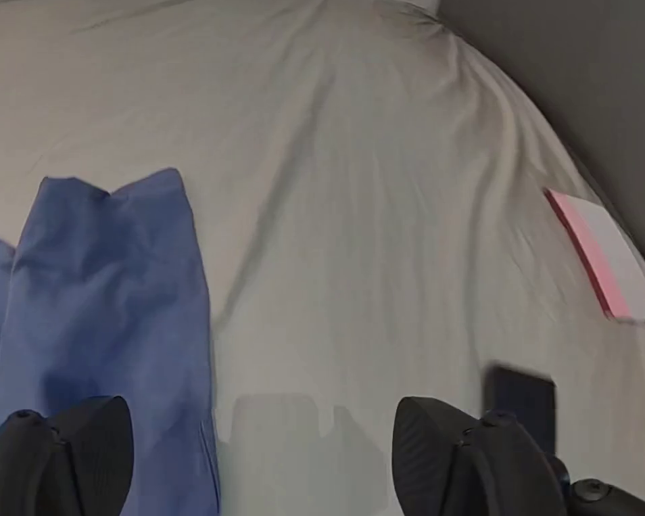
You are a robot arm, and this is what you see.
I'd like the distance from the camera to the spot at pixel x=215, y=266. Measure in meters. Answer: 0.295 meters
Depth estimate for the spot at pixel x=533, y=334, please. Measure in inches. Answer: 13.1 inches
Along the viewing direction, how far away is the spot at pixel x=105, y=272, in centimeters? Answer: 25.3 centimeters
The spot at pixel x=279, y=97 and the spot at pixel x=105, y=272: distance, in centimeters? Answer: 34.0 centimeters
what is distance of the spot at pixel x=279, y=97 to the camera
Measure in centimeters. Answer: 48.3 centimeters
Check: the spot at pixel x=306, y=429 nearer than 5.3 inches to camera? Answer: nope
